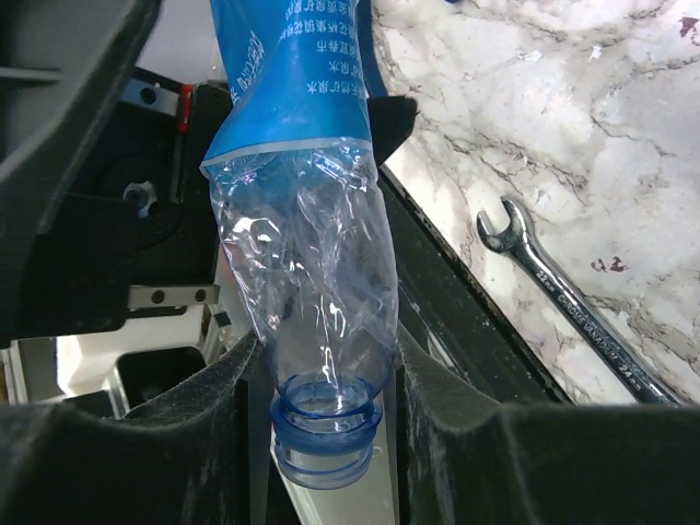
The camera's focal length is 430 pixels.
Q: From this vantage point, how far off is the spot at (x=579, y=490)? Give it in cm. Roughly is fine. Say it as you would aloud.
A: Three centimetres
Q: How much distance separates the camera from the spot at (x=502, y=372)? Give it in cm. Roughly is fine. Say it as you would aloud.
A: Thirty-six centimetres
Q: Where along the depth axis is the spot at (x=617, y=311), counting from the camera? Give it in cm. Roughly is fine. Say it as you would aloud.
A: Twenty-eight centimetres
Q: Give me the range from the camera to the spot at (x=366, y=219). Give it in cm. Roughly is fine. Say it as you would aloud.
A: Eleven centimetres
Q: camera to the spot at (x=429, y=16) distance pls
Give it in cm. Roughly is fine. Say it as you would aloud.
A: Thirty-five centimetres
